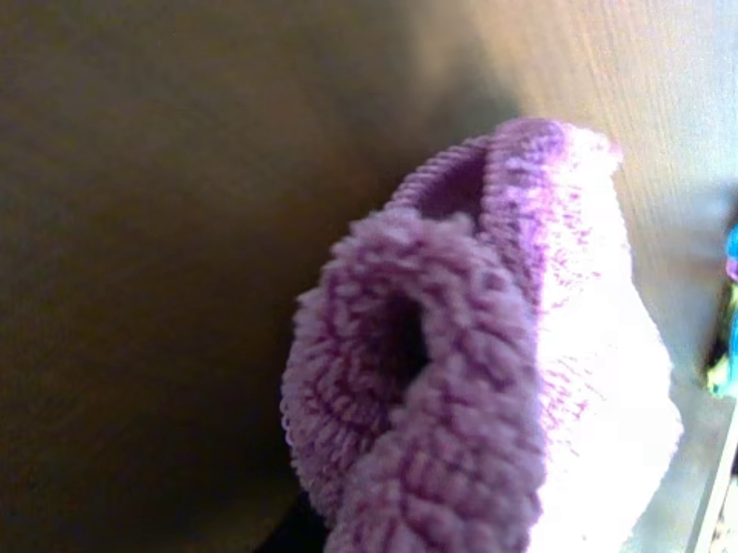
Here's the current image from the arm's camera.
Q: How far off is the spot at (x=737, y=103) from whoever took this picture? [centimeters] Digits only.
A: 34.0
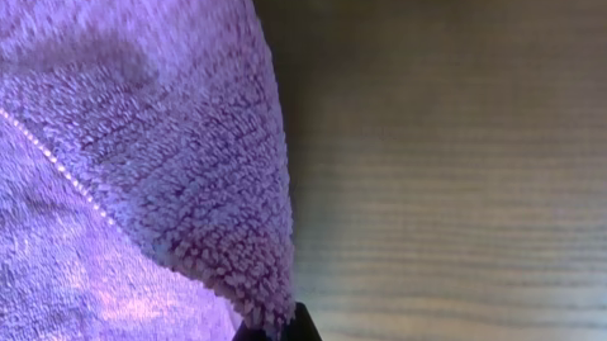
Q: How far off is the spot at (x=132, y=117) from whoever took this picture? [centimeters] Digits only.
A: 13.6
